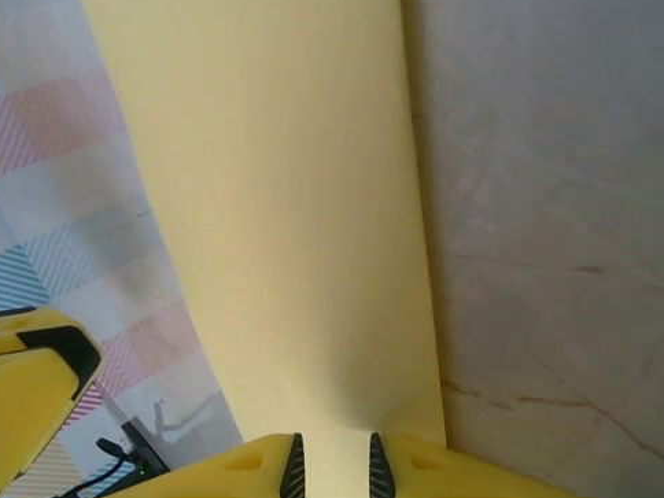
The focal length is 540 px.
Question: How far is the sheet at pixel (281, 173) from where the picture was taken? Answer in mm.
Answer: 85 mm

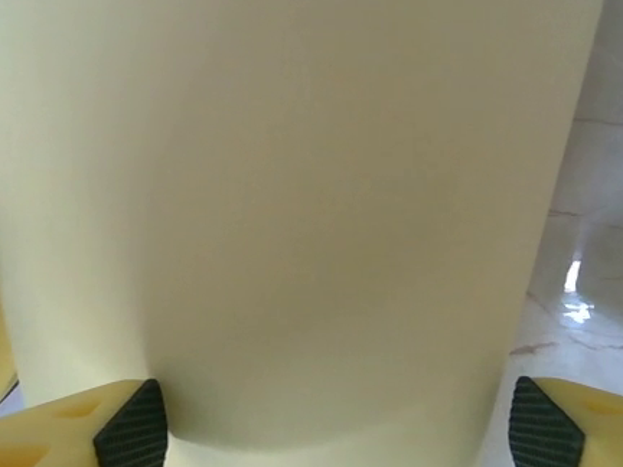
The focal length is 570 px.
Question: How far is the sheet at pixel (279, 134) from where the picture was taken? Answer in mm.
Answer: 74 mm

